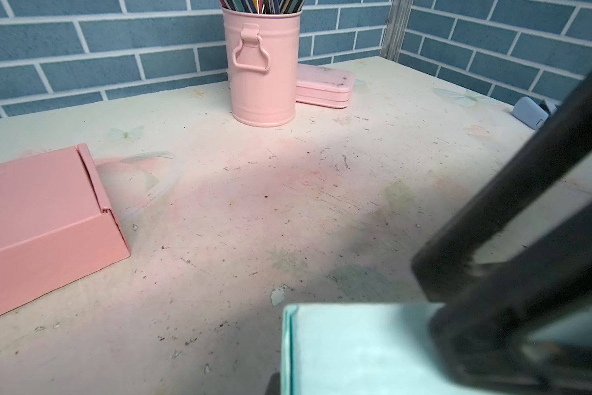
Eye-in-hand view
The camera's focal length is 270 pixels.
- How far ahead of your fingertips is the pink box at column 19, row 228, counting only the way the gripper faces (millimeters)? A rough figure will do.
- Roughly 91 mm.
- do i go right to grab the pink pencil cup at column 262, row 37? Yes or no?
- No.
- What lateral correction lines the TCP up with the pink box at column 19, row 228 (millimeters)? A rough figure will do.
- Left 167 mm.
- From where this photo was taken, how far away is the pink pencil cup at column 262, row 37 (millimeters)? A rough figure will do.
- Roughly 300 mm.
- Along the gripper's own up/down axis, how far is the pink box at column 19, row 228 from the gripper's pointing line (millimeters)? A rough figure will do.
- Up 13 mm.
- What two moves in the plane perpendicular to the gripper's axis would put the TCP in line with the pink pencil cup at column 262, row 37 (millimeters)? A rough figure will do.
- Left 27 mm and up 131 mm.
